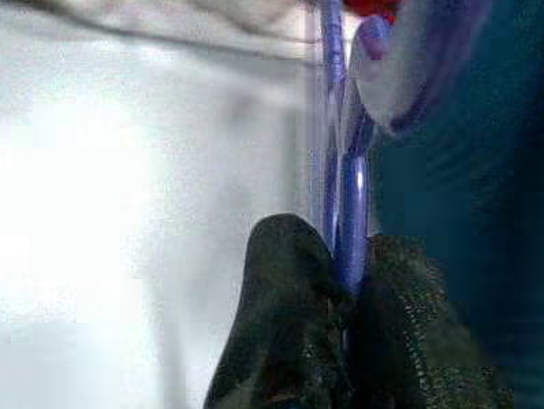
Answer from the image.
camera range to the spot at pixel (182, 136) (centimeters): 28.0
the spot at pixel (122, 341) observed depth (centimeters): 20.4
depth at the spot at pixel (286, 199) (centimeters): 28.6
